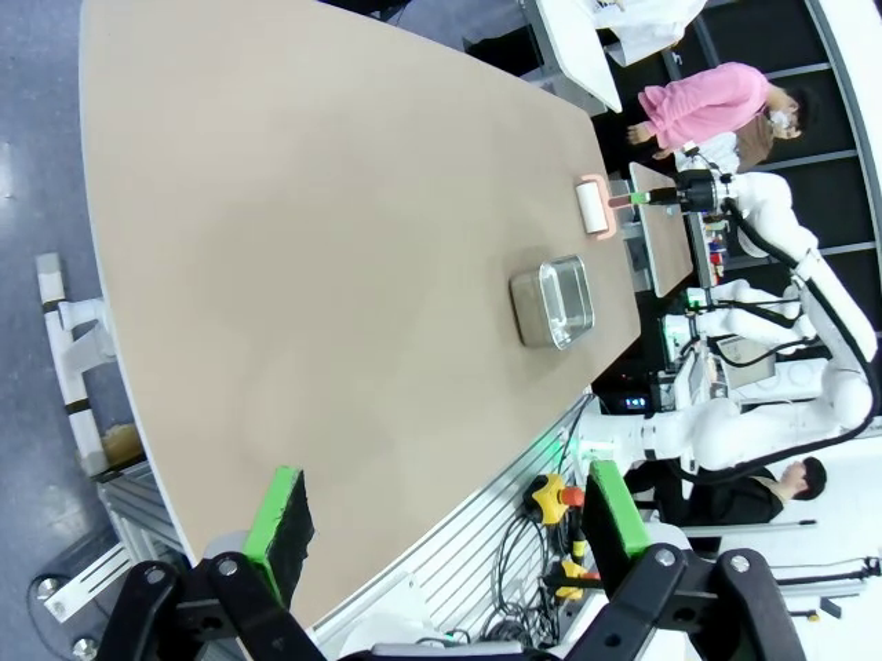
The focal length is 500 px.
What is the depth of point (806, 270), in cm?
76.9
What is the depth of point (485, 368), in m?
0.629
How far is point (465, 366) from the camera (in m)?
0.593
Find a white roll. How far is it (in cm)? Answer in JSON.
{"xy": [593, 207], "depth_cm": 99.2}
